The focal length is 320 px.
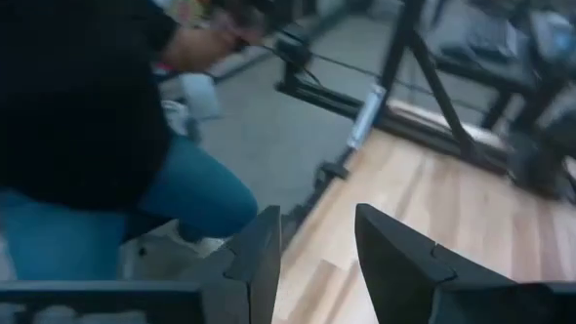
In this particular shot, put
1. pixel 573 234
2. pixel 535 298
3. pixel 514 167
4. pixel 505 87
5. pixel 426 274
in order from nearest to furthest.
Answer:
pixel 535 298 < pixel 426 274 < pixel 573 234 < pixel 514 167 < pixel 505 87

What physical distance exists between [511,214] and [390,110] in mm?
335

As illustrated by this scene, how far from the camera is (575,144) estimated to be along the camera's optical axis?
0.58 metres

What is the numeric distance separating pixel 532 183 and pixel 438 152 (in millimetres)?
187

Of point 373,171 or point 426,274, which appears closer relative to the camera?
point 426,274

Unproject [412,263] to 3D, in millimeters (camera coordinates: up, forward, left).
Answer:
(-21, 67, -26)

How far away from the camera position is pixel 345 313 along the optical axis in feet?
1.35

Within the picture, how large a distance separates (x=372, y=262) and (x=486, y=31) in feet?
3.81

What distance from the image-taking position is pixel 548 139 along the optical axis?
599 millimetres

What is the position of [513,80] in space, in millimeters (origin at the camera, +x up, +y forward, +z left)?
(228, 873, -630)

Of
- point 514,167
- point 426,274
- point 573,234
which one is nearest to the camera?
point 426,274

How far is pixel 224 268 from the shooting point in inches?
2.48

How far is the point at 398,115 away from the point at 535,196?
31.9 centimetres

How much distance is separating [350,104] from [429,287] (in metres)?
0.72

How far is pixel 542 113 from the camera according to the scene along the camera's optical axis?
635 millimetres

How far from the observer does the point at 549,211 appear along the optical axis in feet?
1.94

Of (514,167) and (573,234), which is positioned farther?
(514,167)

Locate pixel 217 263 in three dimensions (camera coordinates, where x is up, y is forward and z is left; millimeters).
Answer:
(-21, 66, 15)

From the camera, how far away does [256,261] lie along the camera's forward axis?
0.217ft

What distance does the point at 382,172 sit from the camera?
0.63 m

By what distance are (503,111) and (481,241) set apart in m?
0.47

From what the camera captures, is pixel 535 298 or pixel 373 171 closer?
pixel 535 298

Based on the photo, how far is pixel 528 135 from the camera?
65.3cm
